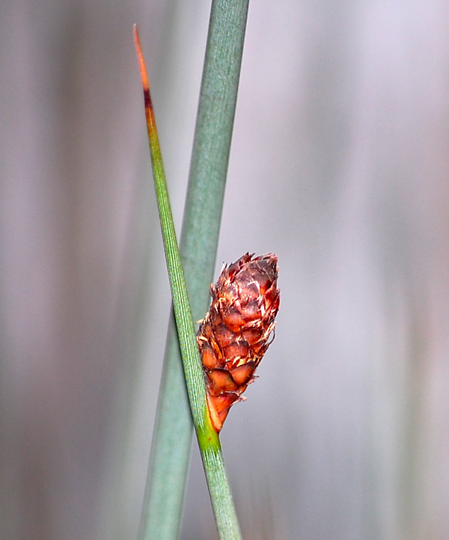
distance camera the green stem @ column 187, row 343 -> 68 millimeters.
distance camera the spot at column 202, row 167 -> 72 millimeters.
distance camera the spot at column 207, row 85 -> 71 millimeters.
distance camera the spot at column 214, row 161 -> 72 millimeters.
